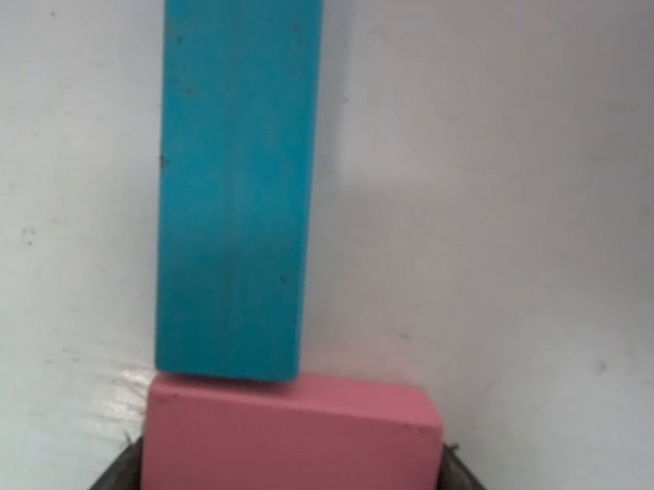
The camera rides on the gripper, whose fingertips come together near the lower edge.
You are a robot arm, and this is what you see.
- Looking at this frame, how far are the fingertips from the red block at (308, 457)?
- 2.0 cm.
